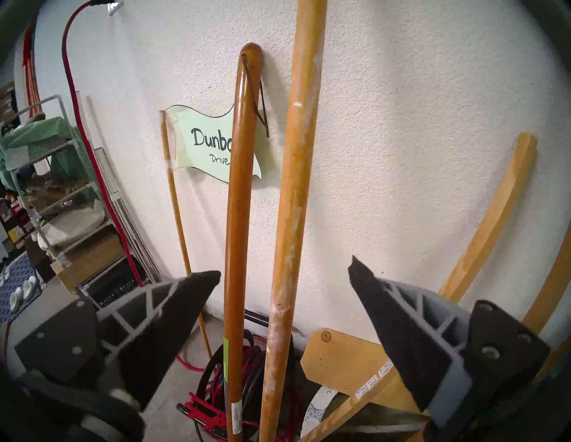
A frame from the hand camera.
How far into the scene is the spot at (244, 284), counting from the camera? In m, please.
0.314m.
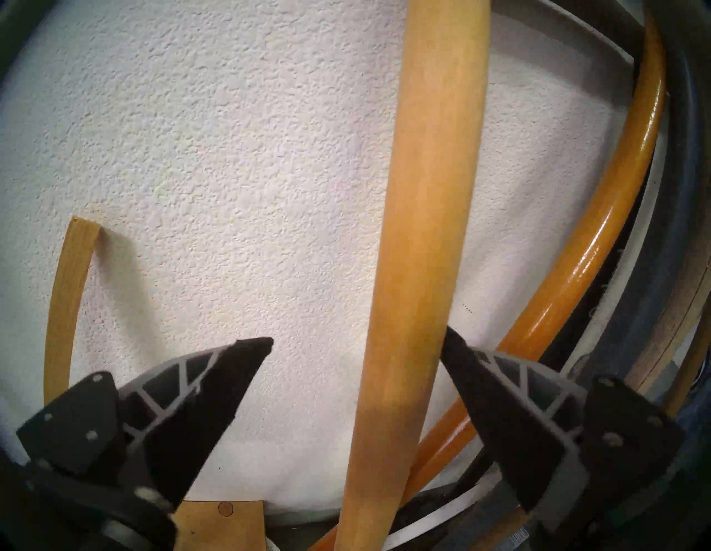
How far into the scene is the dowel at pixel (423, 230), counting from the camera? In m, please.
0.091m.
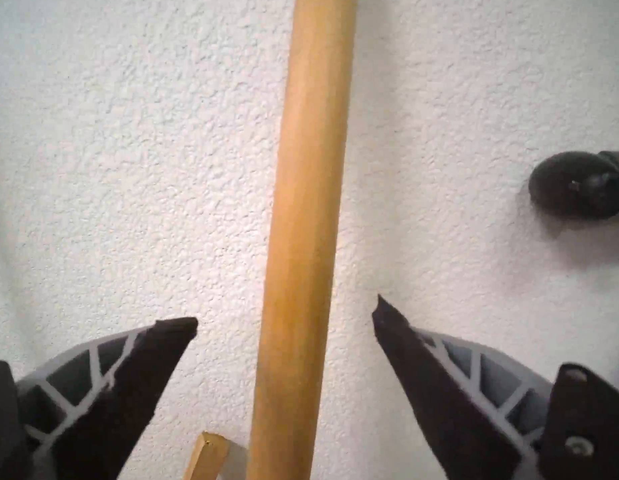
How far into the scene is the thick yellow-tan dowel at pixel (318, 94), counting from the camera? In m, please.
0.134m.
